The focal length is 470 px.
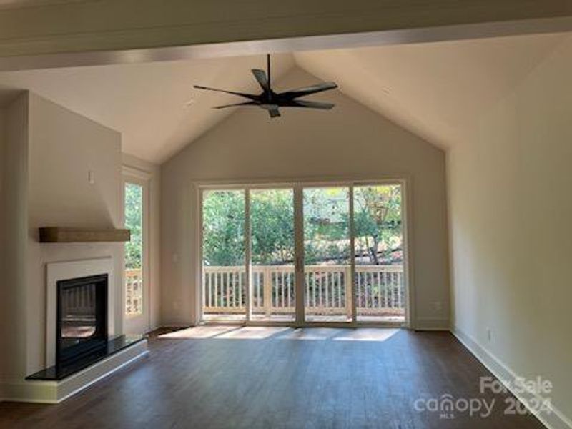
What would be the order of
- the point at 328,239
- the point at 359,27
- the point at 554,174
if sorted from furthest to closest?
the point at 328,239 > the point at 554,174 > the point at 359,27

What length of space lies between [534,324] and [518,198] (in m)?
0.95

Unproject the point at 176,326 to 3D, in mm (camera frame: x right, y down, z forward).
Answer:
(-1631, 1663, 7000)

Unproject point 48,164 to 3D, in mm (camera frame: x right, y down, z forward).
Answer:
(-2151, -450, 4262)

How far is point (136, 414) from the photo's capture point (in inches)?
139

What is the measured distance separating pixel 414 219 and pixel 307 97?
7.63ft

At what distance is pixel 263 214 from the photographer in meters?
7.11

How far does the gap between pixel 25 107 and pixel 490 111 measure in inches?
162

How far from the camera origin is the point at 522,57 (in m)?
3.21

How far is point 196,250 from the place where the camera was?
7.09 meters

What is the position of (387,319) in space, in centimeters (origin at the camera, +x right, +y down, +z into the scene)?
(146, 151, 679)

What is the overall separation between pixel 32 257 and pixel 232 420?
2.18 meters

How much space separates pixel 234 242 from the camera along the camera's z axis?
7.14m

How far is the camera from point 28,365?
13.0ft

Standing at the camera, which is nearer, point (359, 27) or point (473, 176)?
point (359, 27)

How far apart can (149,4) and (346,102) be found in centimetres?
456

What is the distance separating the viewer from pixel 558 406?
3.07 m

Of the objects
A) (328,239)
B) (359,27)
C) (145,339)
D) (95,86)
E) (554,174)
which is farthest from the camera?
(328,239)

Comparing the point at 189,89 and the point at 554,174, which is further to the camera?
the point at 189,89

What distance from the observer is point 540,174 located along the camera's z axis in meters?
3.21

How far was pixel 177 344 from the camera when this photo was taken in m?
5.80

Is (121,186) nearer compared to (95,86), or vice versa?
(95,86)

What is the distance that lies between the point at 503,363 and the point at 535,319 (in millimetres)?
930
